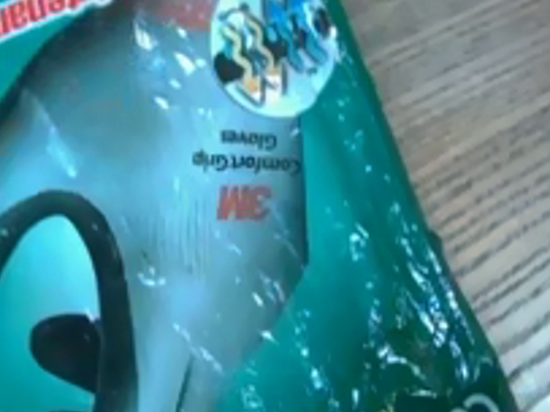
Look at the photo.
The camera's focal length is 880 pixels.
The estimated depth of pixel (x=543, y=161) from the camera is 240 mm.
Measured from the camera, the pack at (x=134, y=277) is 174 mm away.
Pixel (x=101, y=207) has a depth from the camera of 171 mm.
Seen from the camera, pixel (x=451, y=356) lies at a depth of 206 mm.
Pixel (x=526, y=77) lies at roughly 239 mm from the camera.
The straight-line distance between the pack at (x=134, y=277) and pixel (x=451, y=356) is 79 mm.
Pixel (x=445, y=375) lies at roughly 204 mm from the camera.
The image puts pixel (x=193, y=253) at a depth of 178 mm.
